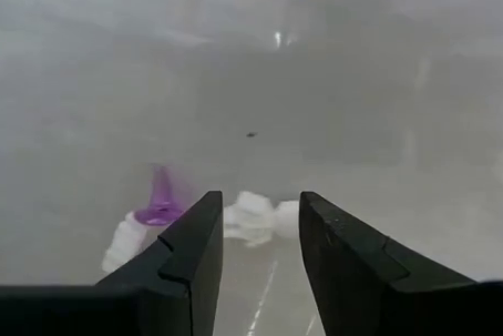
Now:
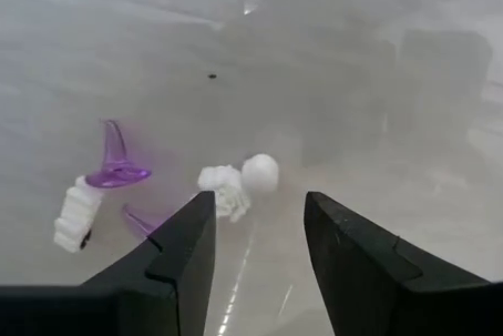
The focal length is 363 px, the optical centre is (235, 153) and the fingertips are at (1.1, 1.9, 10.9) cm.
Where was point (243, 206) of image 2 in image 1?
[267, 233]
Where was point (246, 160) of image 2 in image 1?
[282, 201]
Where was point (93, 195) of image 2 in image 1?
[140, 230]
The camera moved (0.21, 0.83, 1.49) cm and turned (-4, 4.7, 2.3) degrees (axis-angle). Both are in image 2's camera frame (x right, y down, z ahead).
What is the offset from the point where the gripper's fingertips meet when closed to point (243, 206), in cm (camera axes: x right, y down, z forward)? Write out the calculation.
Same point in image 1: (267, 233)
Lens distortion: small
With the camera's turn undone = (267, 233) rotated by (4, -4.7, -2.3) degrees = (240, 206)
Disparity in x = 240 - 243 = -3 px, too small to triangulate
Estimated depth ≈ 13.2 cm
Right of the camera = (x - centre x) × depth / focal length = (243 - 235) × 13.2 / 363 = 0.3 cm
Down from the camera = (y - centre y) × depth / focal length = (206 - 153) × 13.2 / 363 = 1.9 cm
Offset = (right, down, depth) - fingertips = (0.3, 1.9, 13.2) - (1.1, 1.9, 10.9) = (-0.8, 0.0, 2.3) cm
Between the fingers? no
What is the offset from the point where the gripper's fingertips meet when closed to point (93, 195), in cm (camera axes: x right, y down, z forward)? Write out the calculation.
Same point in image 1: (140, 230)
Lens distortion: small
With the camera's turn undone = (140, 230) rotated by (4, -4.7, -2.3) degrees = (112, 210)
Disparity in x = 112 - 93 = 19 px
Pixels from centre = 112 - 235 = -123 px
Depth = (focal length × move right - pixels from centre × move ahead) / disparity = (363 × 0.21 - (-123) × 1.49) / 19 = (76.23 - (-183.27)) / 19 = 259.5 / 19 = 13.7 cm
Right of the camera = (x - centre x) × depth / focal length = (93 - 235) × 13.7 / 363 = -5.4 cm
Down from the camera = (y - centre y) × depth / focal length = (195 - 153) × 13.7 / 363 = 1.6 cm
Offset = (right, down, depth) - fingertips = (-5.4, 1.6, 13.7) - (1.1, 1.9, 10.9) = (-6.5, -0.3, 2.8) cm
Between the fingers? no
